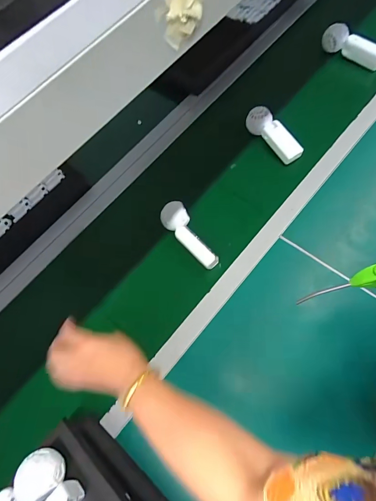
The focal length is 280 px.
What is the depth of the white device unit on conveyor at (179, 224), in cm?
61.3
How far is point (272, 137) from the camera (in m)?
0.666
